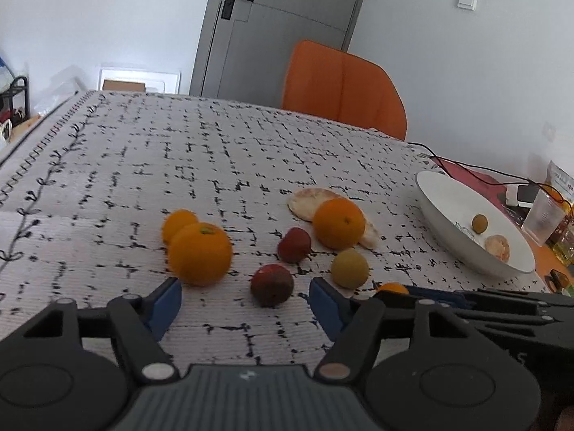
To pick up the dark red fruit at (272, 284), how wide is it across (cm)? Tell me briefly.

The dark red fruit at (272, 284): about 2.6 cm.

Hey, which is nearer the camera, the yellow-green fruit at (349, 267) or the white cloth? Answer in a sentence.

It looks like the yellow-green fruit is nearer.

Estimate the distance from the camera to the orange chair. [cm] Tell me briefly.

Roughly 83.8 cm from the viewpoint.

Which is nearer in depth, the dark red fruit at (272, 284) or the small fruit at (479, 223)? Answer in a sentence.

The dark red fruit is nearer the lens.

